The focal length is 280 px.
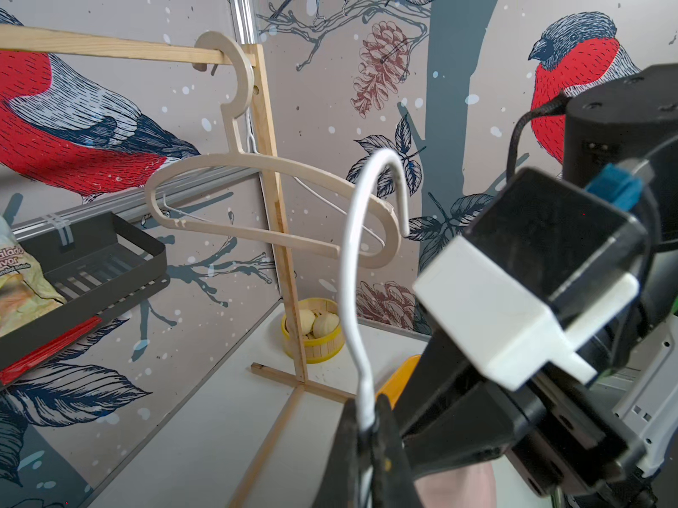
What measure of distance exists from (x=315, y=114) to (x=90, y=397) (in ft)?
2.24

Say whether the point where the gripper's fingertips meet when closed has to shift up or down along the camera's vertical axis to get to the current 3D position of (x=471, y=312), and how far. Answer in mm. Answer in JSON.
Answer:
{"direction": "up", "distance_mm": 35}

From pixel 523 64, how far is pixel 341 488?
0.64 m

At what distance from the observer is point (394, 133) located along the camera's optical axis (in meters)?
0.62

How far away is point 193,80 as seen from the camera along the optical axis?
600mm

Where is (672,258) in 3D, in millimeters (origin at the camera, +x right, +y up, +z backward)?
(151, -2, -118)

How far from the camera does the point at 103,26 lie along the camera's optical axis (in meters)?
0.46

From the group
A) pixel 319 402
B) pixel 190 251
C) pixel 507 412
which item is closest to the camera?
pixel 507 412

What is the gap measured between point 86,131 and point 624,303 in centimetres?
64.3

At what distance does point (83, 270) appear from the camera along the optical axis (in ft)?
1.41

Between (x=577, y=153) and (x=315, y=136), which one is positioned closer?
(x=577, y=153)

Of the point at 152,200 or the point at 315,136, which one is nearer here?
the point at 152,200

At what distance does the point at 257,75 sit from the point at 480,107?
1.378 feet

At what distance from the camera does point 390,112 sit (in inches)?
23.99

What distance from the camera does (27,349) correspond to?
312 mm

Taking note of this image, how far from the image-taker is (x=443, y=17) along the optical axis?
50.0 cm

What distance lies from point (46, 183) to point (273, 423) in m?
0.53

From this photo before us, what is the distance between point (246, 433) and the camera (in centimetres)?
58.3

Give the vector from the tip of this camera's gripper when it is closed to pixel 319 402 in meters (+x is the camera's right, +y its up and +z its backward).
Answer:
(-0.047, -0.250, -0.529)

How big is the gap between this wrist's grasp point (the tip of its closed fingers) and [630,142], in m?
0.14

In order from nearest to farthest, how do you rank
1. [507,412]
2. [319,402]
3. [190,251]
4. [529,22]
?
[507,412]
[529,22]
[319,402]
[190,251]

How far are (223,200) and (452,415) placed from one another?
0.73 m

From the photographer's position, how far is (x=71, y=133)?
1.490ft

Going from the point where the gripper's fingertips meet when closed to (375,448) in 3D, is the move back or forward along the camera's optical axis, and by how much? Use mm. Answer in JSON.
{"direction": "back", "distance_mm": 23}

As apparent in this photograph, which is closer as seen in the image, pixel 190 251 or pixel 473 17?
pixel 473 17

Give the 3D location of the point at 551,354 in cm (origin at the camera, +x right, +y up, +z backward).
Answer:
(5.8, -2.6, -7.4)

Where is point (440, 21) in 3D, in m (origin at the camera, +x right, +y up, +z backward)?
(0.188, 0.399, -0.504)
